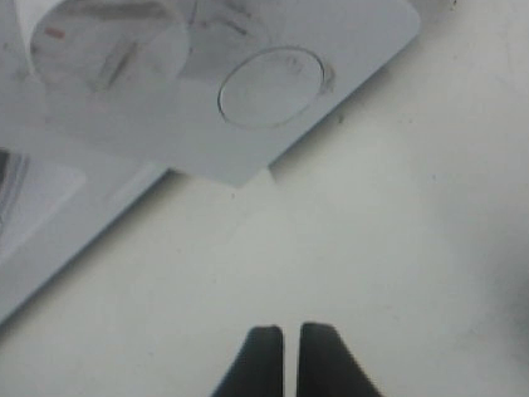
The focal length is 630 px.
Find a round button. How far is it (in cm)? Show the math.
Position in the image: (274, 86)
Endpoints: (225, 118), (316, 58)
Apparent size = sqrt((316 - 225)^2 + (118 - 58)^2) = 109 px
Real size ≈ 3.5 cm
Distance = focal length * real size / apparent size = 630 * 3.5 / 109 = 20.2 cm
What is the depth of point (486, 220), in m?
0.194
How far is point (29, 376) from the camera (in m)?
0.343
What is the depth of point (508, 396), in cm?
18.0
